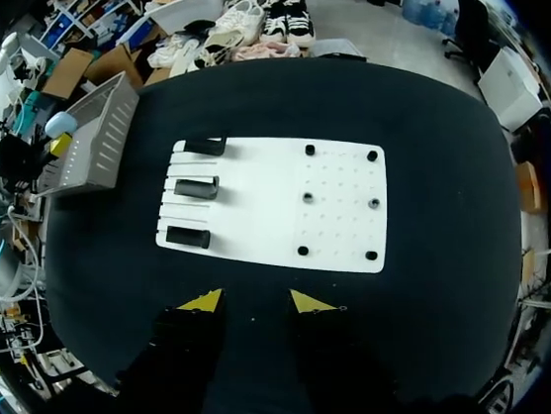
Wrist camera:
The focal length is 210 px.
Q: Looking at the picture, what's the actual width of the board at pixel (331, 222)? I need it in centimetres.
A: I'd estimate 15.9 cm.
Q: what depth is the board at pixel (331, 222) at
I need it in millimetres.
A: It's roughly 226 mm from the lens.
